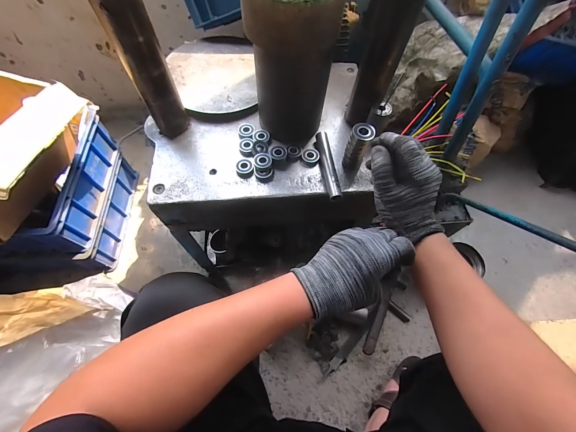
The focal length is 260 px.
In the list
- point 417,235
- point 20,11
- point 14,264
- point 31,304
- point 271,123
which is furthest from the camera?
point 20,11

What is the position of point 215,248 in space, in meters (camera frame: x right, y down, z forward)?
(-0.220, 0.098, 0.801)

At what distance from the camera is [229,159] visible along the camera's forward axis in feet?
1.697

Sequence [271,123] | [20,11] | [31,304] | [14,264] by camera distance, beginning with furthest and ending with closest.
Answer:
[20,11], [14,264], [31,304], [271,123]

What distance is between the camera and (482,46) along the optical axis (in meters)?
0.454

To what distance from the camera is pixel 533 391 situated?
9.56 inches

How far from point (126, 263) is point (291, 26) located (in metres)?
0.835

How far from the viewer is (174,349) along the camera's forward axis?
25.9 cm

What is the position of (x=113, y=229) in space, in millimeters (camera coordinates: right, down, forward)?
(-566, 43, 855)

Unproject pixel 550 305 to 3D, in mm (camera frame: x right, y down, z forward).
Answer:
(850, 291, 855)

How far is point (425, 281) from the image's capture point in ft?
1.118

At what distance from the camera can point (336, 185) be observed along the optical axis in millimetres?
475

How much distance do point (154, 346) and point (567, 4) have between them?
3.052 ft

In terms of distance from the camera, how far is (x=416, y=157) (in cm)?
32.5

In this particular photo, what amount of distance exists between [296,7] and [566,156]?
1301 millimetres

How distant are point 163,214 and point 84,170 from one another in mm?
415

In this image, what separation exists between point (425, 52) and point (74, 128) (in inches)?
37.57

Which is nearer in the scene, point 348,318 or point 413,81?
point 413,81

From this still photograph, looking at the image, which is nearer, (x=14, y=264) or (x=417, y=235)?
(x=417, y=235)

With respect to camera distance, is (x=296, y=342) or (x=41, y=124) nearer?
(x=41, y=124)

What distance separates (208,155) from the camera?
52.2 centimetres

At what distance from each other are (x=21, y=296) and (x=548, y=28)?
127.3 centimetres

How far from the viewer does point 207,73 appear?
595mm
